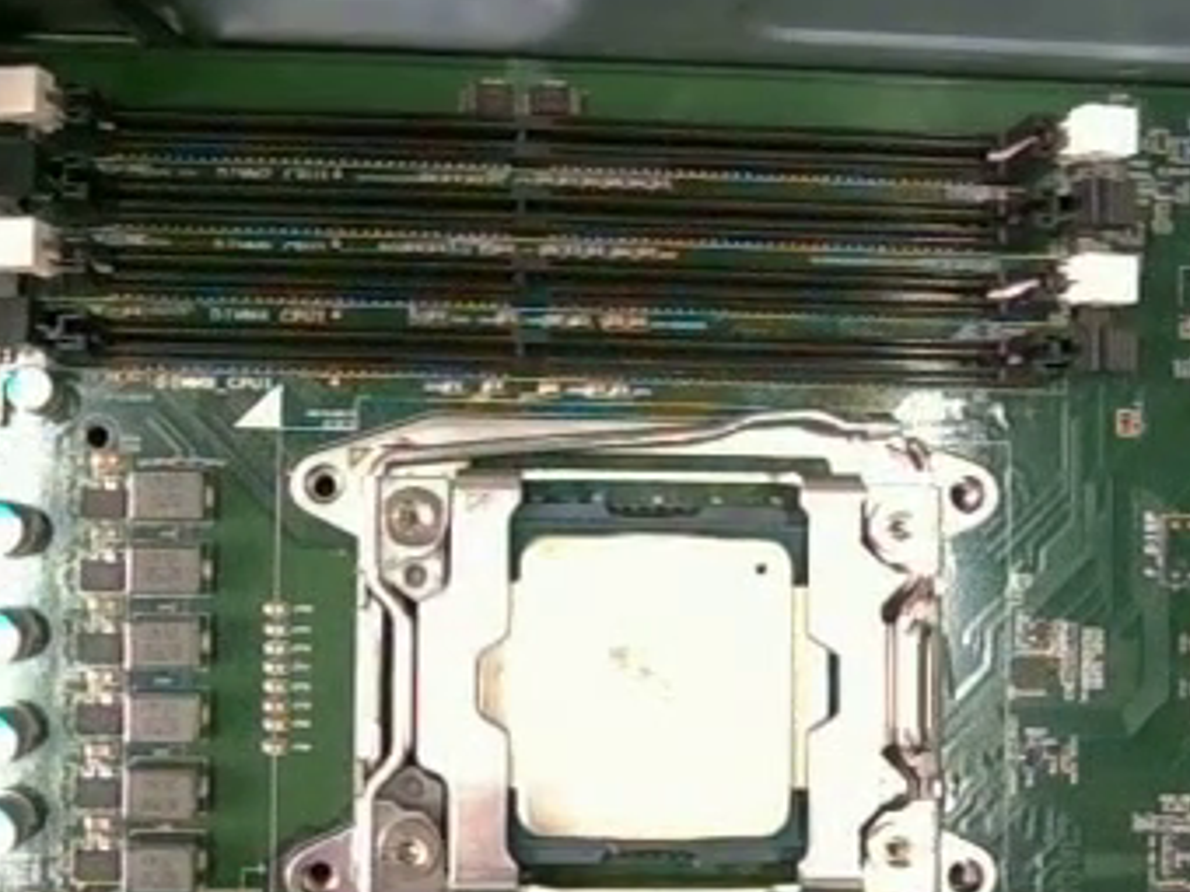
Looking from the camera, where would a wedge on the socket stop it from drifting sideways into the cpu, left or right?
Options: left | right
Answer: right
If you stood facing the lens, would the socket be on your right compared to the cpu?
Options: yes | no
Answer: yes
